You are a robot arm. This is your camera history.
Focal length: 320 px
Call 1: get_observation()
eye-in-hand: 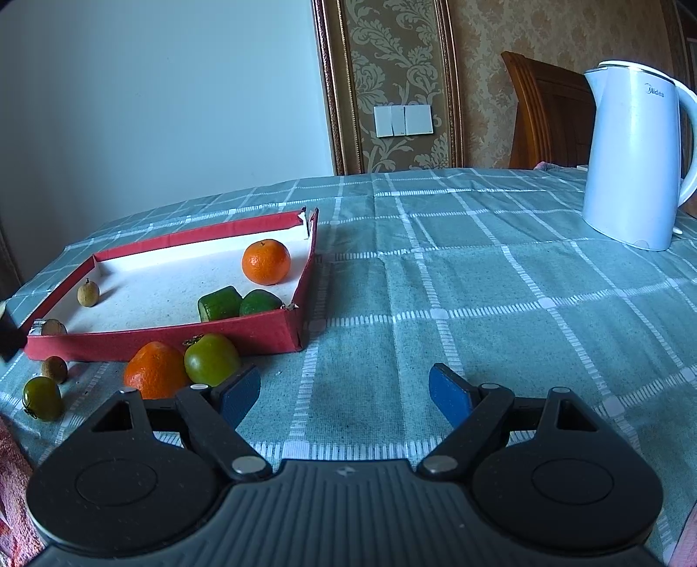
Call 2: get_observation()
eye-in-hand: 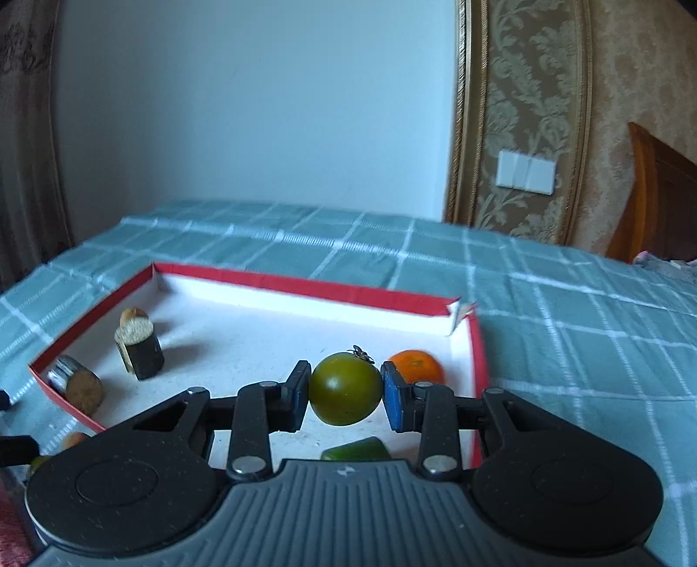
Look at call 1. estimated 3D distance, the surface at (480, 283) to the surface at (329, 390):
15.7 cm.
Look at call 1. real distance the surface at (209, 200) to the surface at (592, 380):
70.7 cm.
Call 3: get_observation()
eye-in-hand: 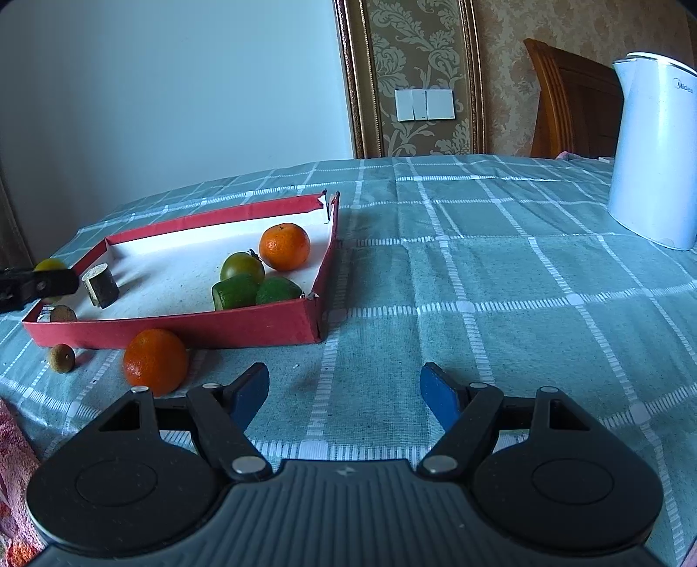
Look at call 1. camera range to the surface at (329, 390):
18.0 cm.
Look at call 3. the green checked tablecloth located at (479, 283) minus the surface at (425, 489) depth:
18.5 cm.
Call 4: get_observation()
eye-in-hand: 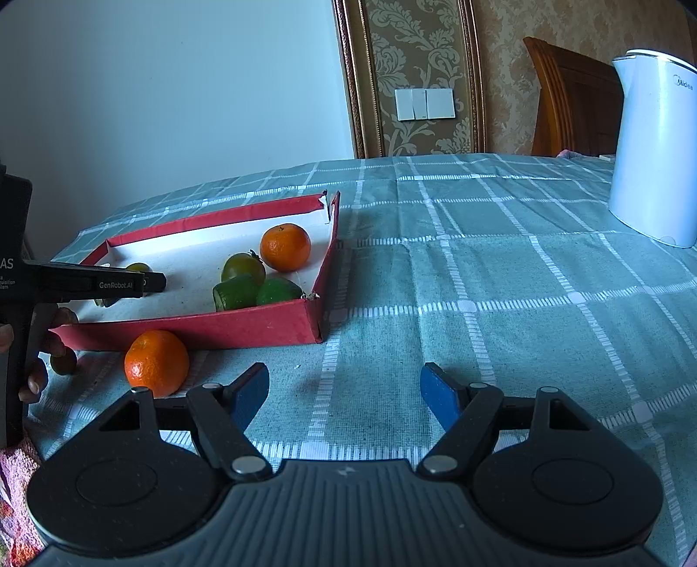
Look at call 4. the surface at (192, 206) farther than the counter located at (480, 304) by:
31.3 cm.
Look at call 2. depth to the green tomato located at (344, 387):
12.2 cm.
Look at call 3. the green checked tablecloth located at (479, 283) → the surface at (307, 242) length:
14.4 cm.
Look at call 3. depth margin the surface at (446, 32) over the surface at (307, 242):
39.0 cm.
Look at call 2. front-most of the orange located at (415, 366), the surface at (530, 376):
The orange located at (415, 366).
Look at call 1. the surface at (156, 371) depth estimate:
16.2 cm.
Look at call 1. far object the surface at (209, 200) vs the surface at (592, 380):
The surface at (209, 200).
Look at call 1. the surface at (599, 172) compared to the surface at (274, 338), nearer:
The surface at (274, 338).
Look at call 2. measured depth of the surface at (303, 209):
60.4 cm.
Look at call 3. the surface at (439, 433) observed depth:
14.0 cm.
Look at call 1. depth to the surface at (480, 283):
25.7 cm.
